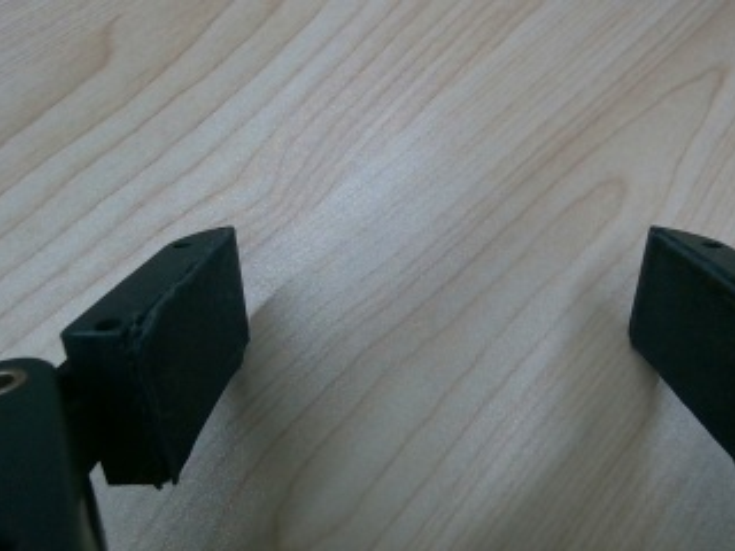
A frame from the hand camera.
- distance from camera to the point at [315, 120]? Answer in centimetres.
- 12.8 cm
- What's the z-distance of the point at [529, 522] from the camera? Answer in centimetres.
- 9.0 cm
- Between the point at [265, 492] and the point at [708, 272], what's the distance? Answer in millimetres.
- 86 mm
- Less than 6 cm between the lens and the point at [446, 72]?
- no
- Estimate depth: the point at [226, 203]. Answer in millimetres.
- 120 mm
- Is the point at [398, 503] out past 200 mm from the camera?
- no
